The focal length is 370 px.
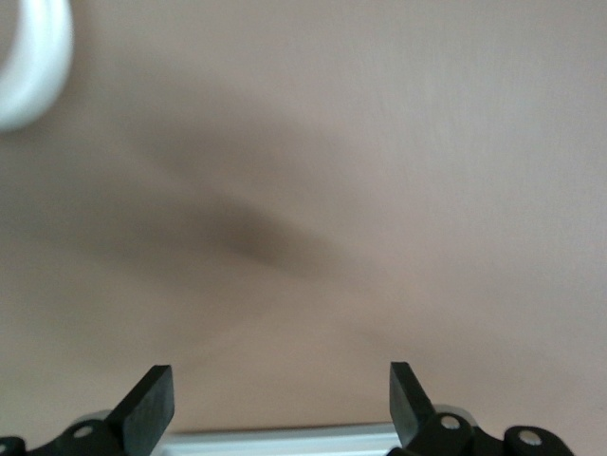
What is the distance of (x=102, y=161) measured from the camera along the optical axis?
263mm

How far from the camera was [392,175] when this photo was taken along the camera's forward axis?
0.847 feet

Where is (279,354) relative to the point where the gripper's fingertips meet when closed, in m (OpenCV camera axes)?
(-0.013, 0.042, 0.147)

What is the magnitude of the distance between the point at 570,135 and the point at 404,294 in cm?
15.8

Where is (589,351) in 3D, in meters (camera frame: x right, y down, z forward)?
(0.231, 0.097, 0.298)

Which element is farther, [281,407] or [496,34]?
[281,407]

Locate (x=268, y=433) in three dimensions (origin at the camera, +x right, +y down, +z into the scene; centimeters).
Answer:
(-3.4, 18.0, 32.6)

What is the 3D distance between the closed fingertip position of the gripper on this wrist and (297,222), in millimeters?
128

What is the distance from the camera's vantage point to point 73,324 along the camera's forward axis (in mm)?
310

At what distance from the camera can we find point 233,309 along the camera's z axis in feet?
0.978

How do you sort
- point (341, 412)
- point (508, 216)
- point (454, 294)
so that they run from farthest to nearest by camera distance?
point (341, 412) > point (454, 294) > point (508, 216)

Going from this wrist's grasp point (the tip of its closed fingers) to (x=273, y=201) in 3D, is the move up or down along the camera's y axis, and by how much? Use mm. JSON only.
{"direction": "up", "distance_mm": 84}

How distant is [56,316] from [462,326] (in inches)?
13.28

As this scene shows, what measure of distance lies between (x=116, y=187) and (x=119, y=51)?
9.2 centimetres

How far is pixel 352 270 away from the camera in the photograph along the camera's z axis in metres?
0.283

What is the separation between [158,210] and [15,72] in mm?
119

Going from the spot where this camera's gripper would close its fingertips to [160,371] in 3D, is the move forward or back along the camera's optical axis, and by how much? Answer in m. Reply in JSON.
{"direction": "back", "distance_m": 0.024}

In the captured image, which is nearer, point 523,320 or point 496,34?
point 496,34

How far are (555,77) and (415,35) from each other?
0.309 feet

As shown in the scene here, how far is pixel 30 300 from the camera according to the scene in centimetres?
30.4

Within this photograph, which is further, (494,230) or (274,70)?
(494,230)

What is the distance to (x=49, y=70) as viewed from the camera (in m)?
0.232

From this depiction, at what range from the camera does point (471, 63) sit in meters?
0.233

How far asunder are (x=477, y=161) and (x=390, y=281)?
10.7cm

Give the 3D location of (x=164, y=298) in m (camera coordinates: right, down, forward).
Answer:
(-0.115, 0.054, 0.298)

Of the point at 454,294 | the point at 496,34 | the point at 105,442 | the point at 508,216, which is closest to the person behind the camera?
the point at 105,442

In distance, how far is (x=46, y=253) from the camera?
0.289 metres
